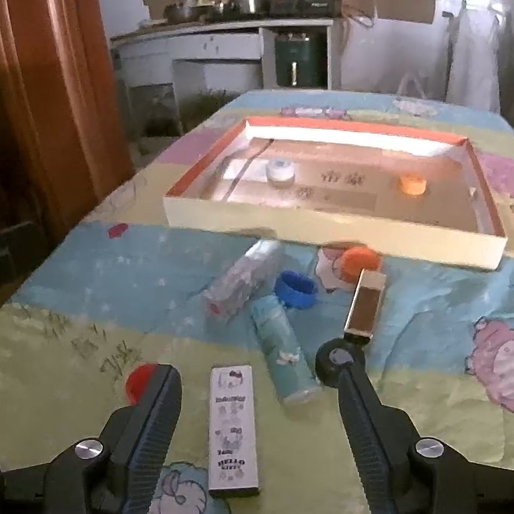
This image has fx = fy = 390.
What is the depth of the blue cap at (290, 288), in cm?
26.3
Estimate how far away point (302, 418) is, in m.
0.202
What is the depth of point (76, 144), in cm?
36.7
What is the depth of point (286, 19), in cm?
146.2
